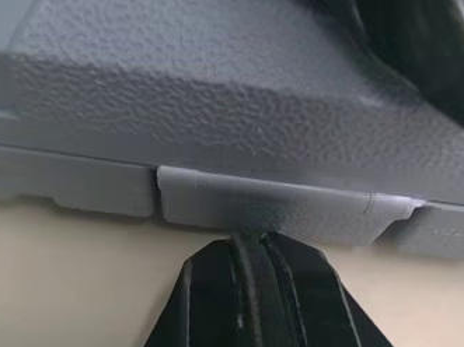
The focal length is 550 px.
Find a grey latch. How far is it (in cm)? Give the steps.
Location: (267, 204)
Endpoints: (161, 194), (391, 224)
Size in pixels = √((391 − 161)² + (224 − 194)²) = 232 px
Actual size ≈ 3.7 cm
Depth = focal length × actual size ÷ size in pixels = 550 × 3.7 ÷ 232 = 8.8 cm
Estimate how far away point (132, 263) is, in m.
0.102
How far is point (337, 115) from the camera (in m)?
0.069
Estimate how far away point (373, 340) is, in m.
0.065
